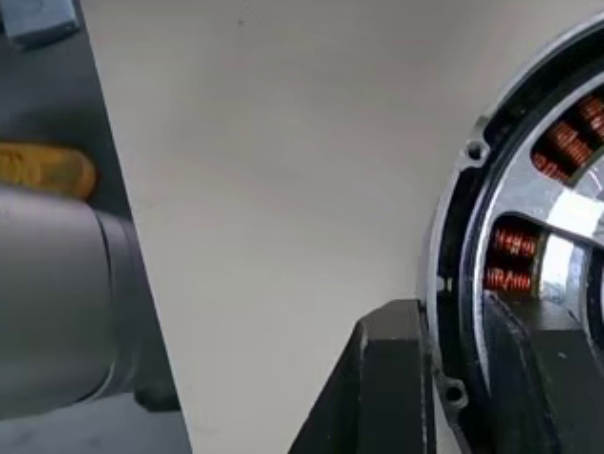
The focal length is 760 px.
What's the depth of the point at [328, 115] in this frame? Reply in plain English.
Looks like 14.9cm.
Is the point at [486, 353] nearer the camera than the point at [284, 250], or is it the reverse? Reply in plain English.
The point at [486, 353] is the nearer one.
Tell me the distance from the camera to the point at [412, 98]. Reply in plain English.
It's about 14.8cm away.
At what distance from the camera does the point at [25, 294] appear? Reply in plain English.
Close to 28.3cm.
